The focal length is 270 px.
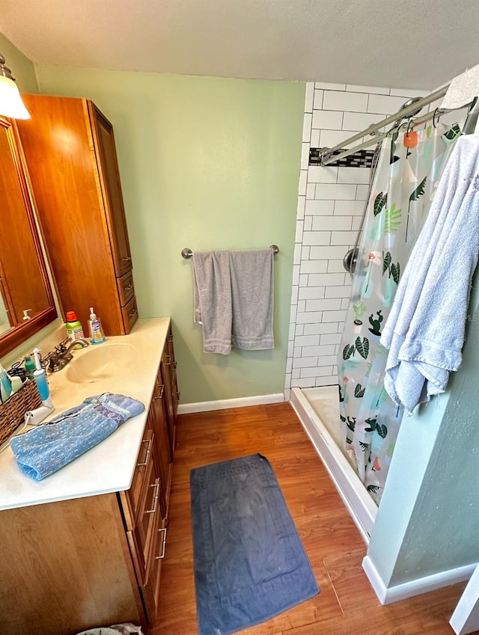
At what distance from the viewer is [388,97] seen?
5.71ft

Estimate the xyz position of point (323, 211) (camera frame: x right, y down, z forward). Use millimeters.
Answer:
(590, -744, 1916)

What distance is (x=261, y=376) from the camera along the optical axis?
2252 mm

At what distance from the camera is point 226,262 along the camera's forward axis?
1.83 metres

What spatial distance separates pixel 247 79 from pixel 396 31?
2.52ft

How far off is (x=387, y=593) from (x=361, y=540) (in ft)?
0.82

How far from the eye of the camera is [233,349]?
2129 mm

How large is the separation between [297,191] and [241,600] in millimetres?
2188

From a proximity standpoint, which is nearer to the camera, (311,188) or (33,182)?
(33,182)

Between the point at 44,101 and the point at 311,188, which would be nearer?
the point at 44,101

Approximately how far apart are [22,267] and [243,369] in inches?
60.7

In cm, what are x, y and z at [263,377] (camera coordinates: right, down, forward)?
(20, 49, 226)

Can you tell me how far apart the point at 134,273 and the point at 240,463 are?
1.43 m

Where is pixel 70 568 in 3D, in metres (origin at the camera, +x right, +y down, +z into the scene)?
(-0.51, 0.76, 0.82)

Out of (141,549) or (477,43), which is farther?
(477,43)

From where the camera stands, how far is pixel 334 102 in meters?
1.69

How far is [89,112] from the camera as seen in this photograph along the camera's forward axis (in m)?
1.27

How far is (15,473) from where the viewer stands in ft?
2.51

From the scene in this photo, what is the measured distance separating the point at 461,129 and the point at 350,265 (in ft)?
3.48

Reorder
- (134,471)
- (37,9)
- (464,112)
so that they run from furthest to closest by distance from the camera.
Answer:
(464,112)
(37,9)
(134,471)

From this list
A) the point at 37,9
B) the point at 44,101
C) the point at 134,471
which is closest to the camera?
the point at 134,471

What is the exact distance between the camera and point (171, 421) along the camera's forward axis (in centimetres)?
172

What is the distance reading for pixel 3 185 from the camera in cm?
117
